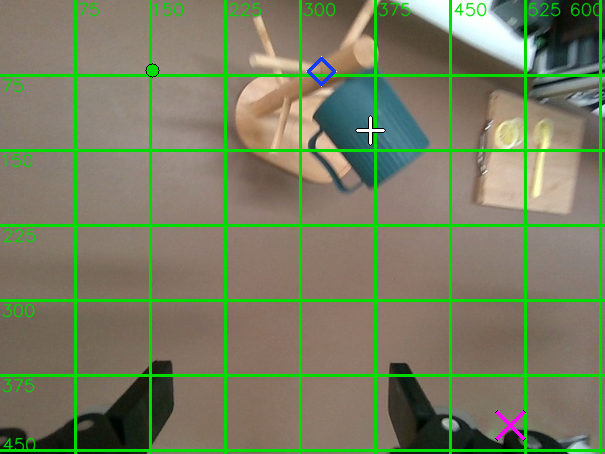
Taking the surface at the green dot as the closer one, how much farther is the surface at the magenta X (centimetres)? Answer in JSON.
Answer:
{"result_cm": 47.2}
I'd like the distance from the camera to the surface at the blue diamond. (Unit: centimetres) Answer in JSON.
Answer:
{"result_cm": 34.5}
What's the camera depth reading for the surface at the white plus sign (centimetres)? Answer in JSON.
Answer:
{"result_cm": 33.6}
